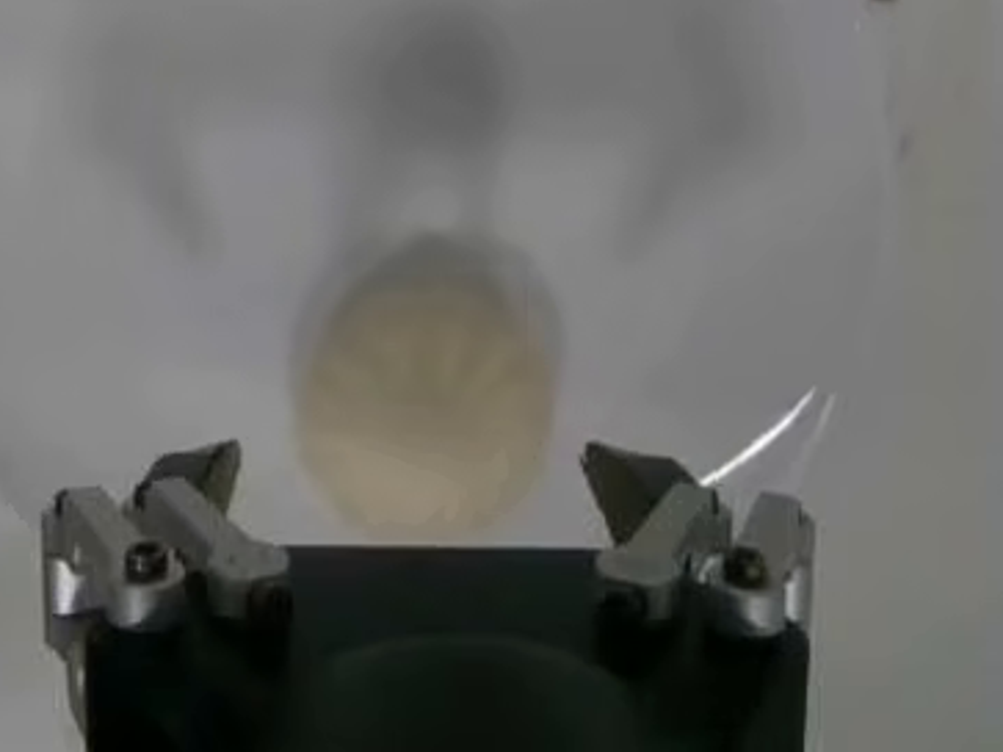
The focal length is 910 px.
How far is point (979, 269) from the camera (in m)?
0.318
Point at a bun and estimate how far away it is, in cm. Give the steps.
Position in the image: (426, 391)
Edge pixels: (294, 384), (556, 384)
Apparent size = 556 - 294 = 262 px
True size ≈ 8.6 cm
Depth = focal length * true size / apparent size = 910 * 8.6 / 262 = 29.9 cm
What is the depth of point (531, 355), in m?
0.299
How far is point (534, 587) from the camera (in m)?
0.153
